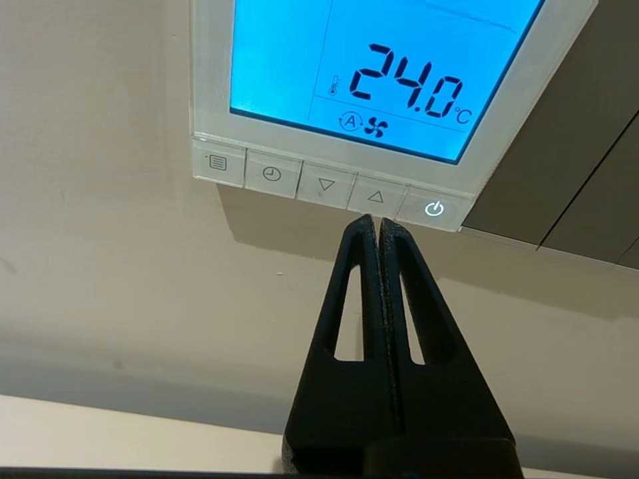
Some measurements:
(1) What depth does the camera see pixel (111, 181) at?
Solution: The camera is 0.163 meters from pixel (111, 181).
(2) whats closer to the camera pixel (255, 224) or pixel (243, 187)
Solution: Pixel (243, 187).
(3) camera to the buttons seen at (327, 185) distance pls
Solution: It's about 0.132 meters away.
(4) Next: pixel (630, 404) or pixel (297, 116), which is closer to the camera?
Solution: Pixel (297, 116).
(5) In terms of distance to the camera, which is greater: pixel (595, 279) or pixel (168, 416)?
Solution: Pixel (168, 416), I'd say.
